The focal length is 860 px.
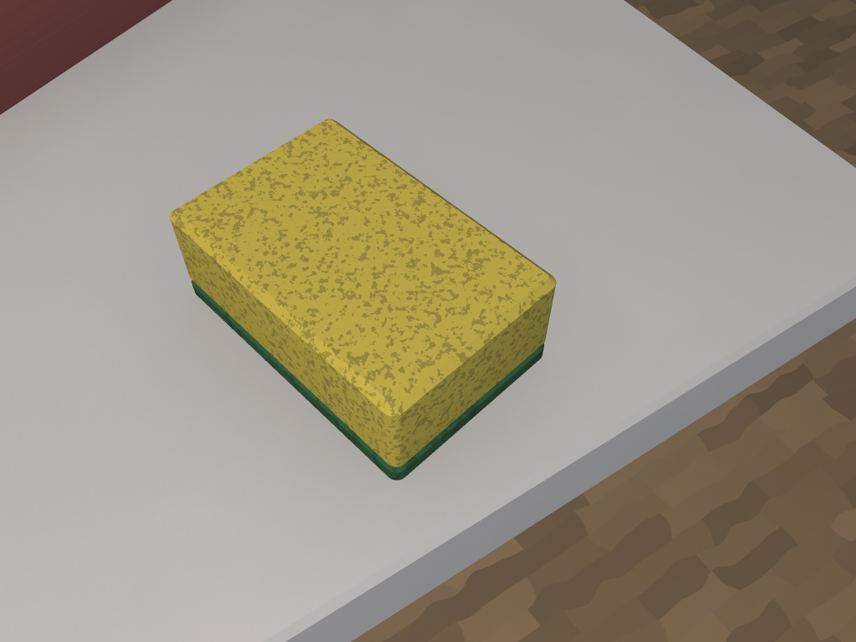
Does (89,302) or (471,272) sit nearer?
(471,272)

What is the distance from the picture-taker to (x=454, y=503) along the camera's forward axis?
0.672 ft

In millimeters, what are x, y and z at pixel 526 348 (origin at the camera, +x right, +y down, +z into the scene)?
(25, 7, 216)

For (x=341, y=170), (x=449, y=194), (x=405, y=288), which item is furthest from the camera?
(x=449, y=194)

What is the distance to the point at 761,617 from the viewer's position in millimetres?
846

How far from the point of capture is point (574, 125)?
0.946 feet

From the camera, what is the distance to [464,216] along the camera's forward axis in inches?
8.53

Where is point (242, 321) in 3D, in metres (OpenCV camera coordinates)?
(-0.048, 0.000, 0.223)

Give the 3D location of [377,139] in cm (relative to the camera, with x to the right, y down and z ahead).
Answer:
(-1.7, -6.0, 28.4)

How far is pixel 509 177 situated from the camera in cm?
27.3

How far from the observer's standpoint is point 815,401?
0.998 m

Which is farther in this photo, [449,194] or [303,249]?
[449,194]

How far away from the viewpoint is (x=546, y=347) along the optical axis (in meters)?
0.233

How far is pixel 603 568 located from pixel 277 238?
2.459 ft

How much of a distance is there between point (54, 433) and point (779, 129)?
242 millimetres

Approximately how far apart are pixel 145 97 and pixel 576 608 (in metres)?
0.706

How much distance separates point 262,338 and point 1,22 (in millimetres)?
149

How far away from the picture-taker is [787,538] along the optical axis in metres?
0.896

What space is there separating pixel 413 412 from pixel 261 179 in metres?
0.079

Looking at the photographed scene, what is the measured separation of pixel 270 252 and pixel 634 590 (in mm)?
754

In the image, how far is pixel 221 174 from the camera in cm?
27.3

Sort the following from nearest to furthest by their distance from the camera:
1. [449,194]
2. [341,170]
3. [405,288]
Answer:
[405,288], [341,170], [449,194]
